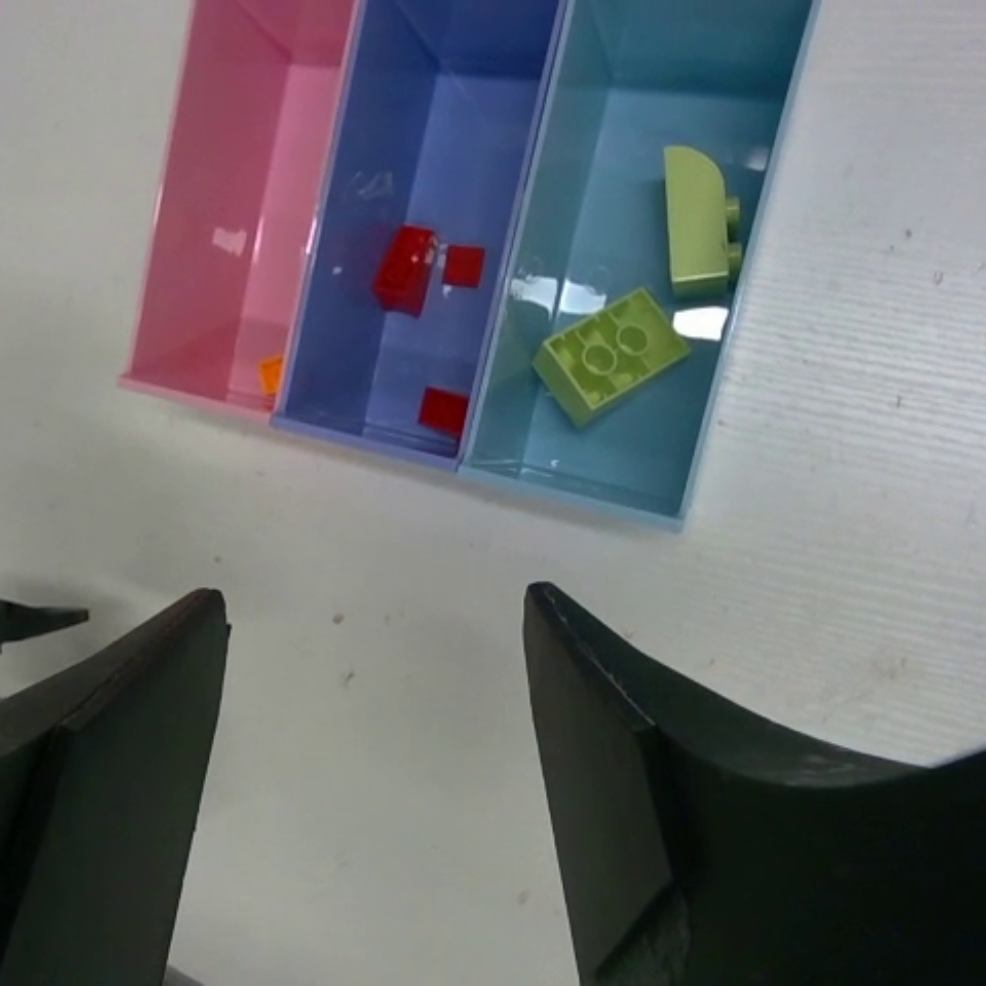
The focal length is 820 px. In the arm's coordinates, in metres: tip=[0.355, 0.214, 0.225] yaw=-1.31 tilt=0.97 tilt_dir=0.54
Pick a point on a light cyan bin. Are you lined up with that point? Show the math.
Light cyan bin: at (652, 72)
Where the gripper would land if lowered vertically: (577, 560)
Error right in the image ≈ 0.038 m
Error up in the image ≈ 0.184 m
Image right, in the arm's axes = (cos(yaw), sin(yaw)) = (cos(-1.31), sin(-1.31)) = (0.258, -0.966)
Image up, in the arm's axes = (-sin(yaw), cos(yaw)) = (0.966, 0.258)
Move = error right · image right + error up · image up = 0.038 · (0.258, -0.966) + 0.184 · (0.966, 0.258) = (0.188, 0.011) m
New position = tip + move = (0.355, 0.214) + (0.188, 0.011) = (0.543, 0.225) m
Distance to move = √(0.188² + 0.011²) = 0.188 m
Lined up (within 0.02 m)? 0.188 ≥ 0.02, so no
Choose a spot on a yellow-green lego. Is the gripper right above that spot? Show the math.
Yellow-green lego: at (588, 364)
Where the gripper would land if lowered vertically: (577, 560)
Error right in the image ≈ 0.012 m
Error up in the image ≈ 0.073 m
Image right, in the arm's axes = (cos(yaw), sin(yaw)) = (cos(-1.31), sin(-1.31)) = (0.258, -0.966)
Image up, in the arm's axes = (-sin(yaw), cos(yaw)) = (0.966, 0.258)
Move = error right · image right + error up · image up = 0.012 · (0.258, -0.966) + 0.073 · (0.966, 0.258) = (0.074, 0.007) m
New position = tip + move = (0.355, 0.214) + (0.074, 0.007) = (0.429, 0.221) m
Distance to move = √(0.074² + 0.007²) = 0.074 m
Lined up (within 0.02 m)? 0.074 ≥ 0.02, so no
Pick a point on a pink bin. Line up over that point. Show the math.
Pink bin: at (263, 66)
Where the gripper would land if lowered vertically: (577, 560)
Error right in the image ≈ -0.124 m
Error up in the image ≈ 0.217 m
Image right, in the arm's axes = (cos(yaw), sin(yaw)) = (cos(-1.31), sin(-1.31)) = (0.258, -0.966)
Image up, in the arm's axes = (-sin(yaw), cos(yaw)) = (0.966, 0.258)
Move = error right · image right + error up · image up = -0.124 · (0.258, -0.966) + 0.217 · (0.966, 0.258) = (0.178, 0.176) m
New position = tip + move = (0.355, 0.214) + (0.178, 0.176) = (0.533, 0.390) m
Distance to move = √(0.178² + 0.176²) = 0.250 m
Lined up before moving (within 0.02 m)? 0.250 ≥ 0.02, so no
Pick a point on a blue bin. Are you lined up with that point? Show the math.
Blue bin: at (446, 83)
Where the gripper would land if lowered vertically: (577, 560)
Error right in the image ≈ -0.047 m
Error up in the image ≈ 0.202 m
Image right, in the arm's axes = (cos(yaw), sin(yaw)) = (cos(-1.31), sin(-1.31)) = (0.258, -0.966)
Image up, in the arm's axes = (-sin(yaw), cos(yaw)) = (0.966, 0.258)
Move = error right · image right + error up · image up = -0.047 · (0.258, -0.966) + 0.202 · (0.966, 0.258) = (0.183, 0.098) m
New position = tip + move = (0.355, 0.214) + (0.183, 0.098) = (0.538, 0.312) m
Distance to move = √(0.183² + 0.098²) = 0.208 m
Lined up (within 0.02 m)? 0.208 ≥ 0.02, so no
